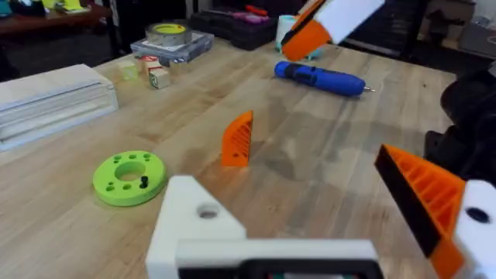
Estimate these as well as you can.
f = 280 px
The wedge lies at roughly 399 mm from the camera.
To fit around the wedge, the fingers should spread 42 mm.
